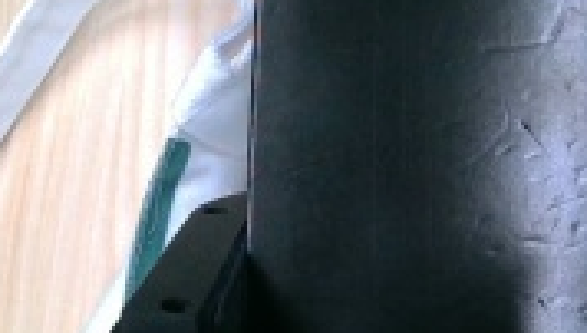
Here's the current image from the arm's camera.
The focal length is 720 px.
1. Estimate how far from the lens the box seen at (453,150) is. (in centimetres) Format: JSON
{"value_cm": 9.3}
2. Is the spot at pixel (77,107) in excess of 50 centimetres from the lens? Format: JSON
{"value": false}
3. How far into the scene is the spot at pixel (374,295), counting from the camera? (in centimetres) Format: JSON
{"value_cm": 8.9}
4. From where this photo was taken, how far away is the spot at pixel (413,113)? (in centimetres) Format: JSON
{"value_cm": 9.5}
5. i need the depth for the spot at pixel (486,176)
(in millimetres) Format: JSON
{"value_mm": 91}
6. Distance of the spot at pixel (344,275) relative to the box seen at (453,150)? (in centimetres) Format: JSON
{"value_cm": 2.2}
